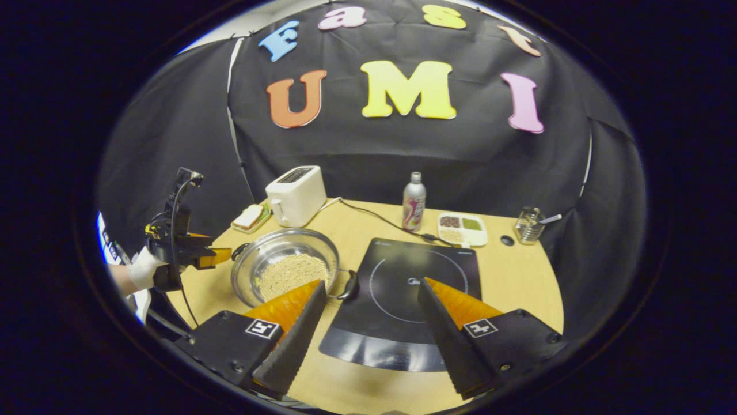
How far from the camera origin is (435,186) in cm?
72.1

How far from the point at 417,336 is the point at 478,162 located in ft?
2.224

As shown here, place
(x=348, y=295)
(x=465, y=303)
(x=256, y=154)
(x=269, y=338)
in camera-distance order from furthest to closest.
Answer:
(x=256, y=154)
(x=348, y=295)
(x=465, y=303)
(x=269, y=338)

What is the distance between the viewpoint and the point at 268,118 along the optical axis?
706mm

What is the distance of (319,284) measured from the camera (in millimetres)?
136

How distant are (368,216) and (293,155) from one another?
19.71 inches

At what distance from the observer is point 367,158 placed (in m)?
0.728

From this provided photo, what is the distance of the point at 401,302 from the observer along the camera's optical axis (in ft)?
1.018

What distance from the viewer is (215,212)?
2.218ft

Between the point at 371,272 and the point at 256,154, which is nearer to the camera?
the point at 371,272

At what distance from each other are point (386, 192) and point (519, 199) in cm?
61.4

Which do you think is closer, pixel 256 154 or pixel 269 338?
pixel 269 338

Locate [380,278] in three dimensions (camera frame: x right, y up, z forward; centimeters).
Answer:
(2.2, -15.9, 37.0)

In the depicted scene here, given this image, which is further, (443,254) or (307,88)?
(307,88)

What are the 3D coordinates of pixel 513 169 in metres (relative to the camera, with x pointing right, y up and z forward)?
(0.580, 0.193, 0.561)

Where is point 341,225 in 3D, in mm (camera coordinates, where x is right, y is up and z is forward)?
(-95, -50, 621)

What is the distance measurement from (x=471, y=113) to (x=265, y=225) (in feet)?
2.948

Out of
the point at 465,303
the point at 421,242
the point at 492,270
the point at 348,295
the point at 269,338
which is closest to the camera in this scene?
the point at 269,338

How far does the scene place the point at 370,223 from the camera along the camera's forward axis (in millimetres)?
622

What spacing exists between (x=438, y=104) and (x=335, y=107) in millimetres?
407

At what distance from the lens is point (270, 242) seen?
443 millimetres

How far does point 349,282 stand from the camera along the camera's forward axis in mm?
348

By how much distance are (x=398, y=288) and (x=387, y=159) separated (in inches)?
21.78
